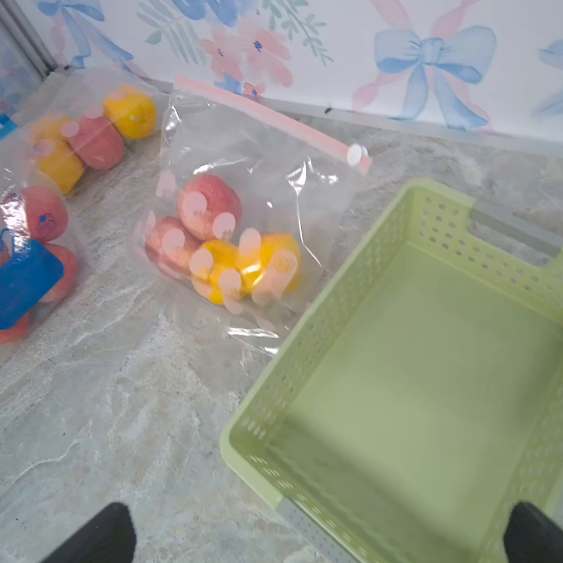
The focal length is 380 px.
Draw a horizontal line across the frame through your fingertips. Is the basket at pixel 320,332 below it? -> No.
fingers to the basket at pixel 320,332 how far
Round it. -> Distance is 10 inches.
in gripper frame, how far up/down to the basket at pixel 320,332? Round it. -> Move 4 inches down.
